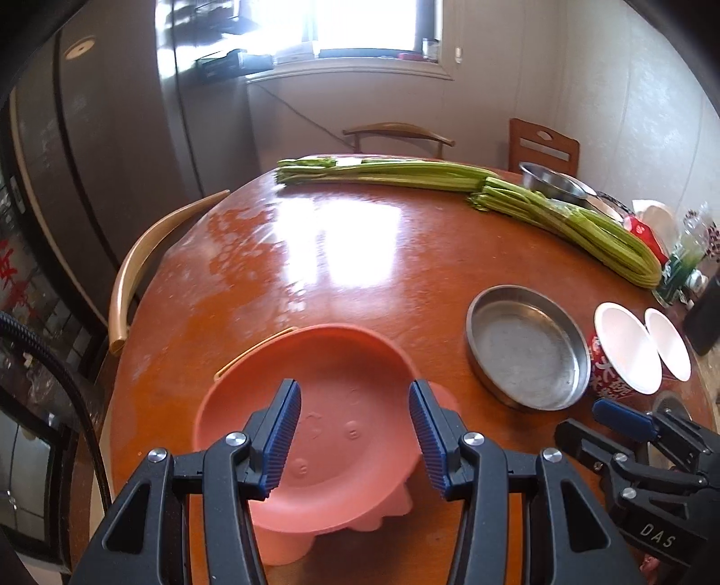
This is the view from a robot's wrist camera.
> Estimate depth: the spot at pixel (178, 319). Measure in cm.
Roughly 25.0 centimeters.
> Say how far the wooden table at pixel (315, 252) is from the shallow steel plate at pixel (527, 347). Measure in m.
About 0.254 meters.
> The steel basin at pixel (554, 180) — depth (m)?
0.454 meters or so.
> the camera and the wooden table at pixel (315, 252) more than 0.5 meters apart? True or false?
false
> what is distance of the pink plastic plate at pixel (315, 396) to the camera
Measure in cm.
Close to 19.3 centimeters.
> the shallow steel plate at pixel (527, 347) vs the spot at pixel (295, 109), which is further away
The spot at pixel (295, 109), I'd say.
